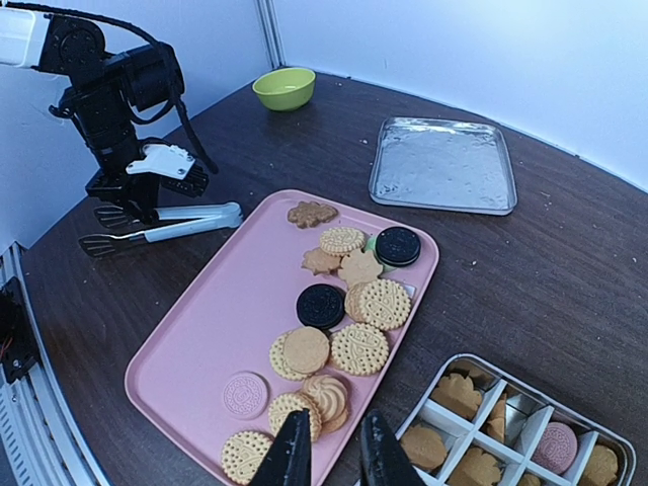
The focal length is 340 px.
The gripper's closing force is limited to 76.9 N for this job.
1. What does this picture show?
It shows a robot workspace where assorted cookies sit on a pink tray and in a divided container on a dark table.
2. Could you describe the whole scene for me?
A dark wood-look table holds a pink tray with assorted cookies, a divided container with more cookies, an empty silver tray and a yellow-green bowl. A black robot arm is at the upper left near a pair of tongs, and dark gripper fingers show at the bottom edge. Pale walls surround the table.
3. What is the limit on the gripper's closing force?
The closing force is limited to 76.9 N.
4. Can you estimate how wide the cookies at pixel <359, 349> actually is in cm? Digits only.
4.8
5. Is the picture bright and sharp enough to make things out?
Yes, it is reasonably clear and evenly lit, with a cool bluish tint.
